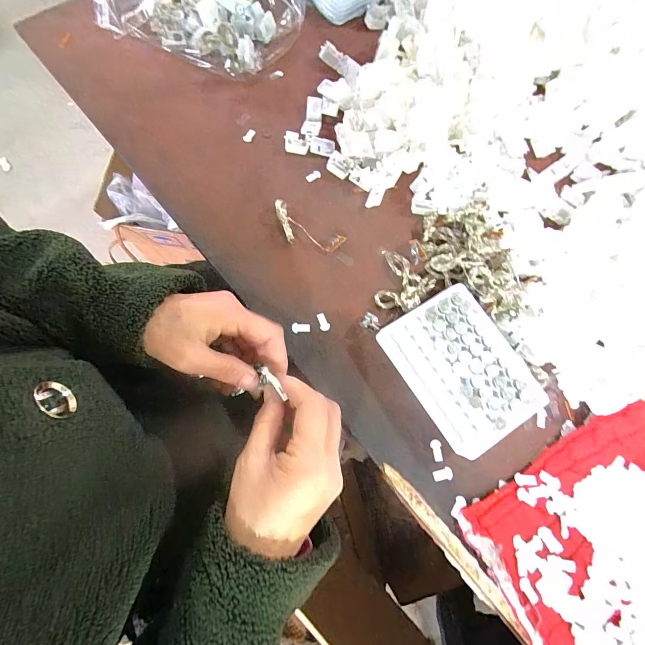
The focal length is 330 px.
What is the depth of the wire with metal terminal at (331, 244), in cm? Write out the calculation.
Edges: (274, 202), (344, 243)
Real span ≈ 8.4 cm
Span in the image = √((344 - 274)² + (243 - 202)²) = 81 px
Distance = focal length × real span / span in the image = 330 × 8.4 / 81 = 34.2 cm
